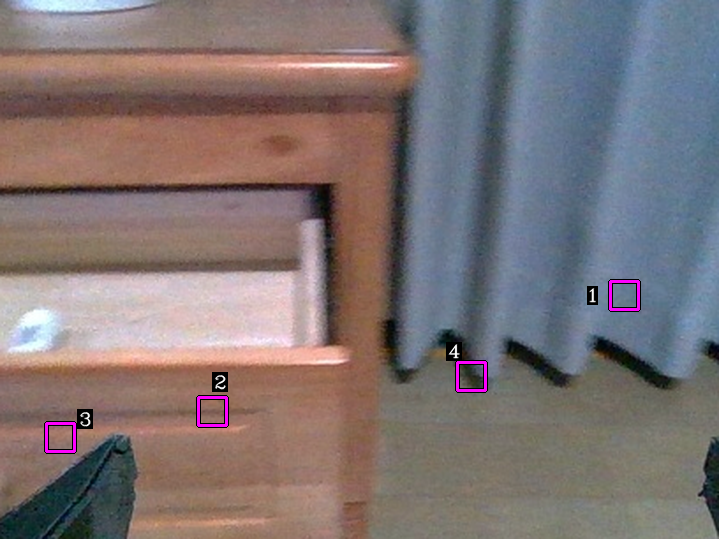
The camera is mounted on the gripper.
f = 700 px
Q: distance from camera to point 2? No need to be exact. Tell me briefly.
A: The depth of point 2 is 15 inches.
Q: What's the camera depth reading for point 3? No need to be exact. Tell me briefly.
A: Point 3 has a depth from the camera of 15 inches.
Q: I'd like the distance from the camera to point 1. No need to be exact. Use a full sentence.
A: From the viewpoint of this photo, point 1 is 39 inches away.
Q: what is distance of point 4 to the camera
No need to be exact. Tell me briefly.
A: The camera depth at point 4 is 40 inches.
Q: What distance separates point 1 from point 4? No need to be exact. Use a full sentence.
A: In the real scene, point 1 and point 4 are separated by 10 inches, point to point.
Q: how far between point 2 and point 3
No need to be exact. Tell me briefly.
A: The distance separating point 2 and point 3 is roughly 3 inches.
